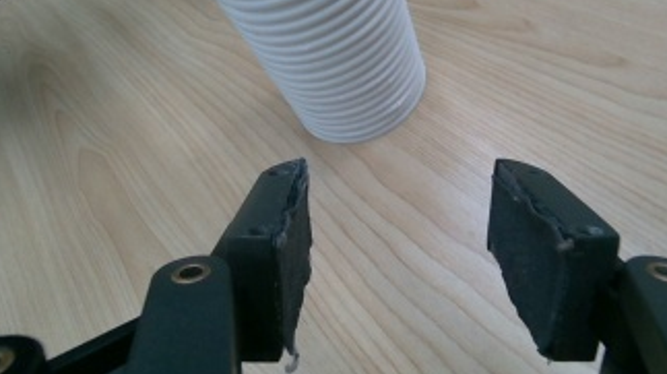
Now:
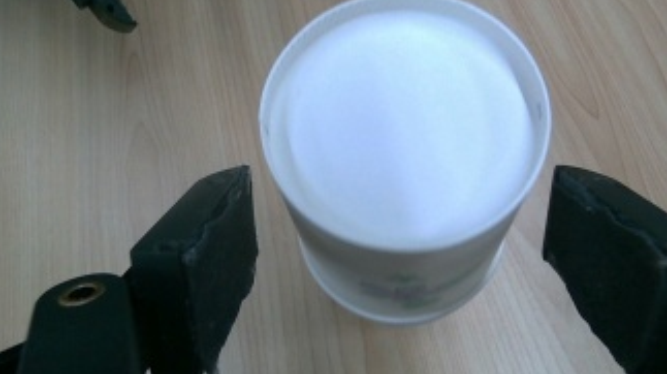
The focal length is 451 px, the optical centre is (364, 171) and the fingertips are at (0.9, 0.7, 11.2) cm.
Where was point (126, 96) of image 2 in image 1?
[61, 135]
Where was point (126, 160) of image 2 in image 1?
[79, 181]
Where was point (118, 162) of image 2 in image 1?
[73, 190]
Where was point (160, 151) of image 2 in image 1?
[108, 158]
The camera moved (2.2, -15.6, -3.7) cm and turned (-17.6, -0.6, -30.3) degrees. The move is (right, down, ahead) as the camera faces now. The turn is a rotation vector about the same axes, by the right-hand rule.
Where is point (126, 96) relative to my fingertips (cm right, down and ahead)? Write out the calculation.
Same point in image 1: (61, 135)
Lens distortion: small
With the camera's turn undone = (61, 135) rotated by (17.6, 0.6, 30.3) degrees = (133, -179)
Parallax in y = -179 - 96 = -275 px
Pixels from centre = -179 - 171 = -350 px
Depth = (focal length · move down - pixels from centre · move ahead) / parallax = (451 · (-15.6) - (-350) · (-3.7)) / (-275) = (-7035.6 - 1295) / (-275) = -8330.6 / (-275) = 30.3 cm
Right of the camera = (x - centre x) · depth / focal length = (126 - 364) · 30.3 / 451 = -16.0 cm
Down from the camera = (y - centre y) · depth / focal length = (96 - 171) · 30.3 / 451 = -5.0 cm
From the fingertips = (right, down, depth) - fingertips = (-16.0, -5.0, 30.3) - (0.9, 0.7, 11.2) = (-16.9, -5.7, 19.1) cm
Is that point where the fingertips would close? no
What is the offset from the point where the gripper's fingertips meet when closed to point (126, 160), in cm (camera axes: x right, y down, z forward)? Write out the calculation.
Same point in image 1: (79, 181)
Lens distortion: small
With the camera's turn undone = (79, 181) rotated by (17.6, 0.6, 30.3) degrees = (134, -115)
Parallax in y = -115 - 160 = -275 px
Pixels from centre = -115 - 171 = -286 px
Depth = (focal length · move down - pixels from centre · move ahead) / parallax = (451 · (-15.6) - (-286) · (-3.7)) / (-275) = (-7035.6 - 1058.2) / (-275) = -8093.8 / (-275) = 29.4 cm
Right of the camera = (x - centre x) · depth / focal length = (126 - 364) · 29.4 / 451 = -15.5 cm
Down from the camera = (y - centre y) · depth / focal length = (160 - 171) · 29.4 / 451 = -0.7 cm
From the fingertips = (right, down, depth) - fingertips = (-15.5, -0.7, 29.4) - (0.9, 0.7, 11.2) = (-16.4, -1.4, 18.2) cm
Is that point where the fingertips would close? no
